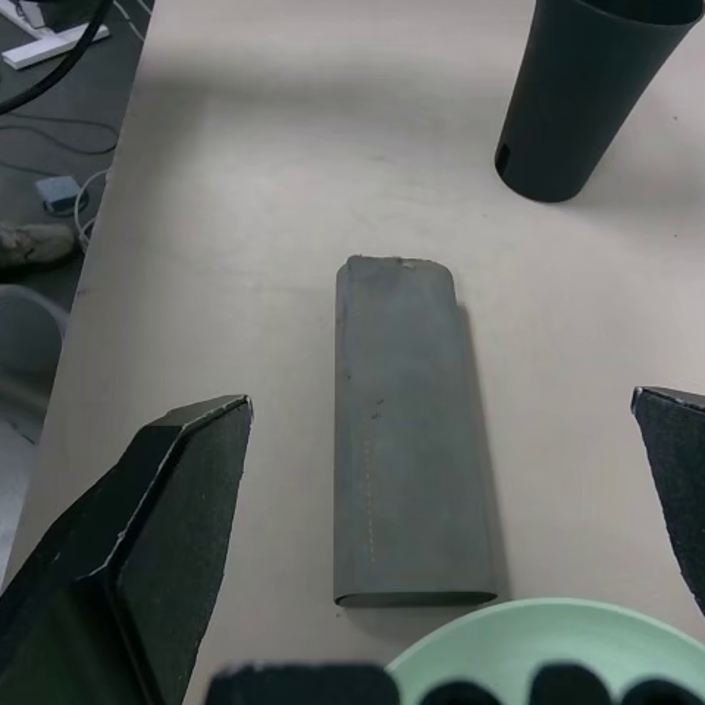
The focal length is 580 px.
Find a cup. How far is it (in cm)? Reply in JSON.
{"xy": [580, 91], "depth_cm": 28.0}
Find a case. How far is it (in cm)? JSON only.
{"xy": [407, 428], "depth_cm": 22.1}
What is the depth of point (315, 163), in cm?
31.2
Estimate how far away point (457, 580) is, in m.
0.190
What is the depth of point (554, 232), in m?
0.310
